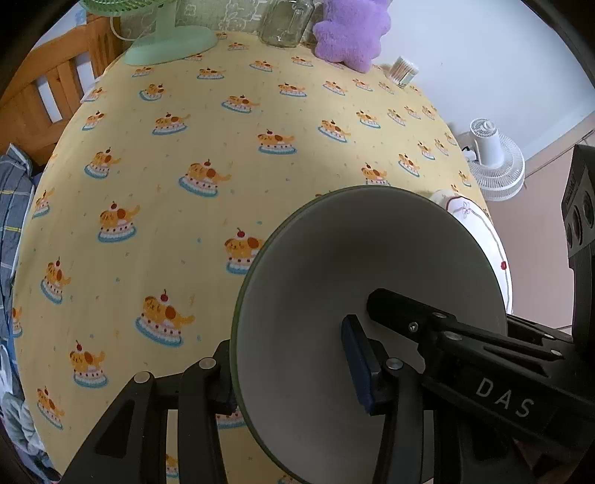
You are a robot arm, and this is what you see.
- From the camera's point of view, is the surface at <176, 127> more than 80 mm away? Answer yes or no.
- yes
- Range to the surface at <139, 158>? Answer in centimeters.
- 16 cm
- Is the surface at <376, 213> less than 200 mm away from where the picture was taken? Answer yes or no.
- yes
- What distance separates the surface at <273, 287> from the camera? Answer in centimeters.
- 8 cm
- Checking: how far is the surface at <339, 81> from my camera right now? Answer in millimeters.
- 293 mm
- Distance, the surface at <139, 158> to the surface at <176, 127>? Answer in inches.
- 2 in
